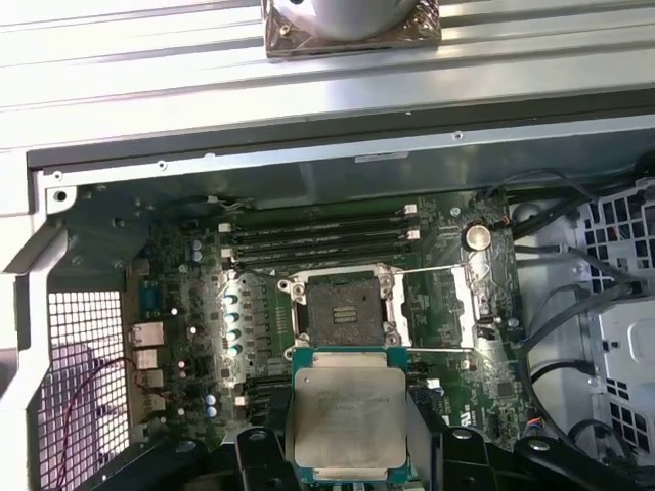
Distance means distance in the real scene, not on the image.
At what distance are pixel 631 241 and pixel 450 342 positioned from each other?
0.147 meters

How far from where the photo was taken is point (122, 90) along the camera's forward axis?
0.650 ft

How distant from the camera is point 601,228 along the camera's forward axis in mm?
314

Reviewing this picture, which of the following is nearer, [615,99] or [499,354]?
[615,99]

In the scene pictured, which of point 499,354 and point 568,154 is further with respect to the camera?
point 499,354

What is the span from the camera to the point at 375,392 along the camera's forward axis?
158 millimetres

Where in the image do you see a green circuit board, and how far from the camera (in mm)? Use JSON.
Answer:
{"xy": [185, 308], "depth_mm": 331}

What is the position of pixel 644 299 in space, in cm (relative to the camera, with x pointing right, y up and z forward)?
(19.8, -3.0, 24.9)

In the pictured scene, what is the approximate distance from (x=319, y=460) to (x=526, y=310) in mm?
252

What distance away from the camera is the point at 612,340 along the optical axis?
0.243 metres

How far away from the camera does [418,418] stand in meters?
0.137

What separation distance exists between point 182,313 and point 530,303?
0.289 m

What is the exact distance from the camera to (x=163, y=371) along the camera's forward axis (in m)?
0.315

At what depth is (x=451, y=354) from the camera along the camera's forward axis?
0.324 meters

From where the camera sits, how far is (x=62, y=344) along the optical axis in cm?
23.0

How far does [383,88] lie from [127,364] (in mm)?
256

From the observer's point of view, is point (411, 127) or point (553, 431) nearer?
point (411, 127)

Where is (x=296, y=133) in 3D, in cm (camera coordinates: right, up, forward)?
(-1.3, 5.4, 18.7)
